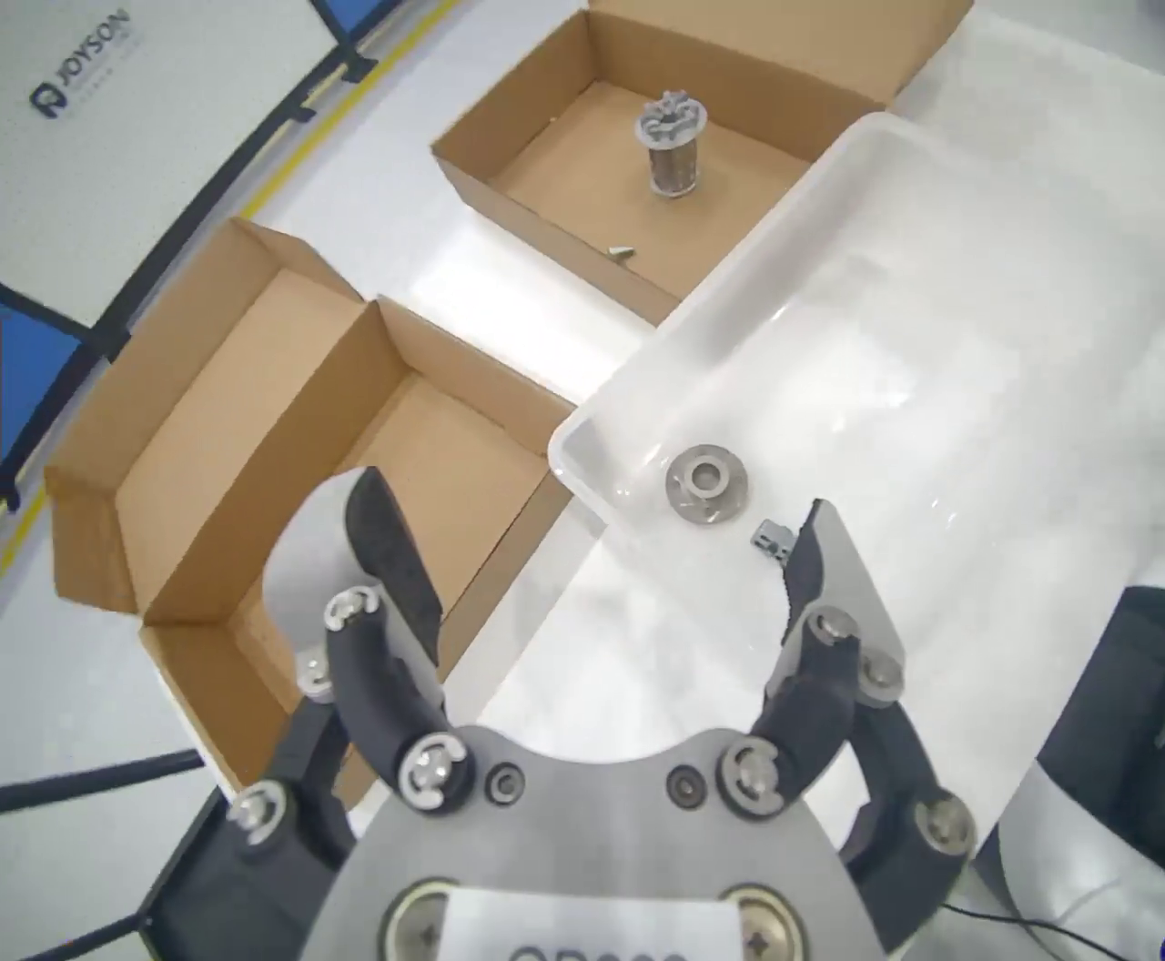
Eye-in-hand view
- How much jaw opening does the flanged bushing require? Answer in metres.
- 0.055 m or so.
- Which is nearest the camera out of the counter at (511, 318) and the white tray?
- I'd say the white tray.
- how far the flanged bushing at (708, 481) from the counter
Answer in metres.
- Roughly 0.218 m in a straight line.
